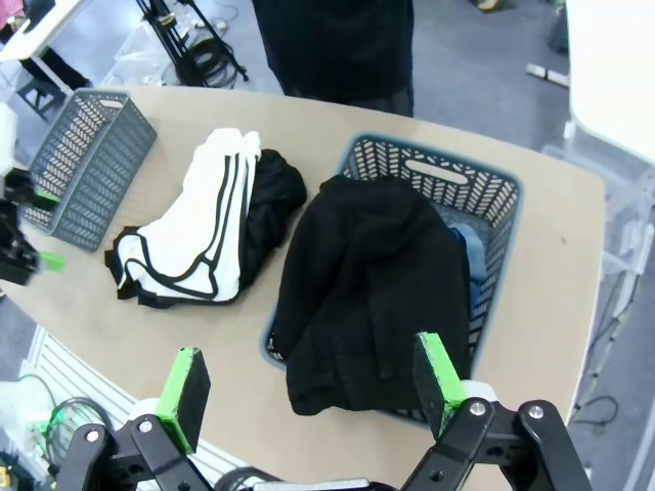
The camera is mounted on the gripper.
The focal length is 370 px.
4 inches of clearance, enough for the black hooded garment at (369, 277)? No
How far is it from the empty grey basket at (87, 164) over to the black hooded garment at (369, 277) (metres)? 0.524
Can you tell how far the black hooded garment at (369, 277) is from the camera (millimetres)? 349
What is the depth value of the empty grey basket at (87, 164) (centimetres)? 53.8
